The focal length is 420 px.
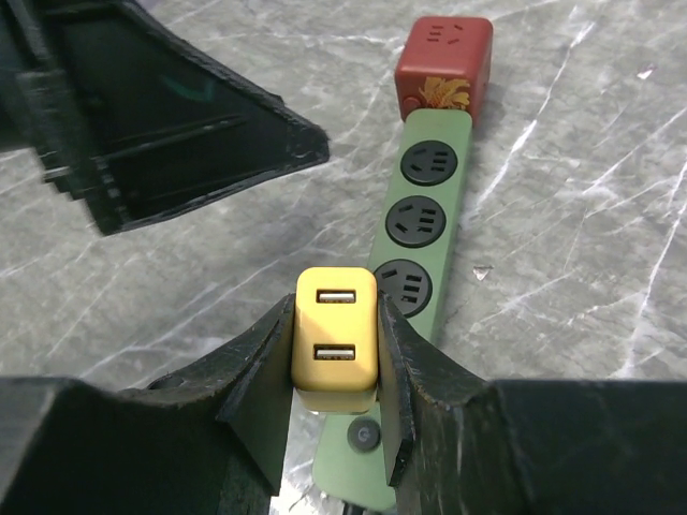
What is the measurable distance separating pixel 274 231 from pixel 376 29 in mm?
221

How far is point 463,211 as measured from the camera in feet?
0.95

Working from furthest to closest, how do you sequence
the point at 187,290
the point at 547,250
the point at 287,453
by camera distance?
the point at 187,290 → the point at 547,250 → the point at 287,453

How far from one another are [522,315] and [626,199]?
0.10 metres

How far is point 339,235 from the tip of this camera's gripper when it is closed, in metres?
0.16

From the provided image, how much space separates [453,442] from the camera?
0.101 ft

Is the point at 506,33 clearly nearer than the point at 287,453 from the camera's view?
No

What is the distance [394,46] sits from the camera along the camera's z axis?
0.38m

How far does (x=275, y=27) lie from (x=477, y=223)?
0.998 ft

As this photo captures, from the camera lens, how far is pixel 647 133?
0.924 ft

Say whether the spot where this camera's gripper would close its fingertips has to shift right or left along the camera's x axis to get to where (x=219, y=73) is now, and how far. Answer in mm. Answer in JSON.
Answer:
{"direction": "left", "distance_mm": 38}

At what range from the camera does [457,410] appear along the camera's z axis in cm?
3.3

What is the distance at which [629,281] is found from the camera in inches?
9.59

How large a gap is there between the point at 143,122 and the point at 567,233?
0.798ft

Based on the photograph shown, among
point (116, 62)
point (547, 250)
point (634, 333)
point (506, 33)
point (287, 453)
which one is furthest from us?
point (506, 33)

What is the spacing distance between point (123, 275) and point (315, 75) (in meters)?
0.24

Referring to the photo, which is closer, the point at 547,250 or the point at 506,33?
the point at 547,250

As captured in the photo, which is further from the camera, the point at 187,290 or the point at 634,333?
the point at 187,290

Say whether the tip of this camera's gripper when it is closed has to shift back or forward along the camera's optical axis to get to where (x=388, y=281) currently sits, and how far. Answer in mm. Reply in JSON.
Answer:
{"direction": "forward", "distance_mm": 94}

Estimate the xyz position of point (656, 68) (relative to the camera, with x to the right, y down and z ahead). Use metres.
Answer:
(0.221, -0.136, 0.302)

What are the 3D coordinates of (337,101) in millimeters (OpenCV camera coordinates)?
(-12, -132, 362)

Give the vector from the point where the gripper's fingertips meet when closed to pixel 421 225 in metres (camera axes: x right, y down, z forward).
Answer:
(0.047, -0.036, 0.105)

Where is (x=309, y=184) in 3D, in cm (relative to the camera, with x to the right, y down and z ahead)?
(-3.3, -5.5, 32.9)

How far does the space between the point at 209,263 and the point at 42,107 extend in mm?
212

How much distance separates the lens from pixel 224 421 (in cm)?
4.0

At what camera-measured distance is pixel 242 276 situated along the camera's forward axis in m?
0.31

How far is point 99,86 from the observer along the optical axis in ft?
0.41
